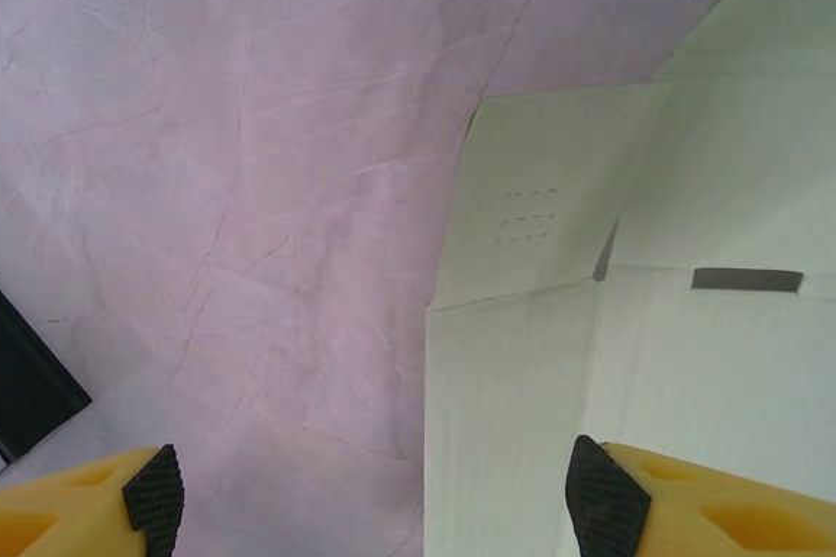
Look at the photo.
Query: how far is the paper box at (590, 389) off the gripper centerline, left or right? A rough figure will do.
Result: 6 cm right
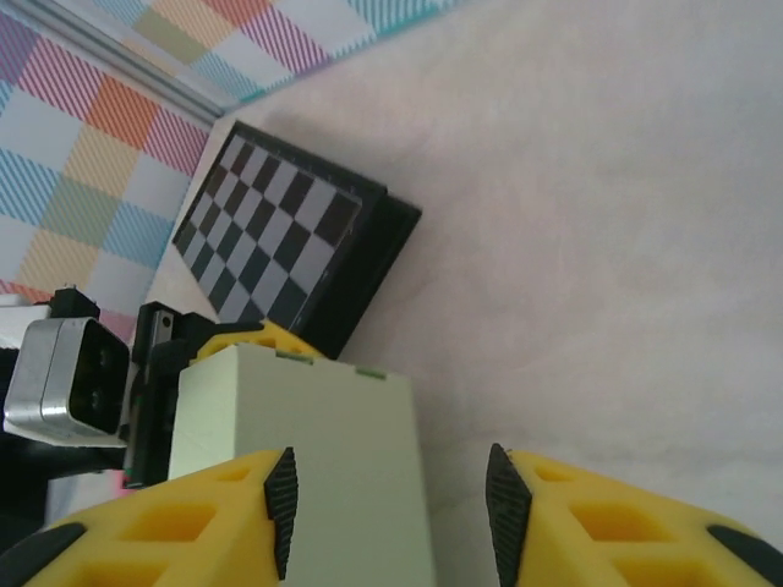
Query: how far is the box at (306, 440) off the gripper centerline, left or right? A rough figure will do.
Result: 4 cm left
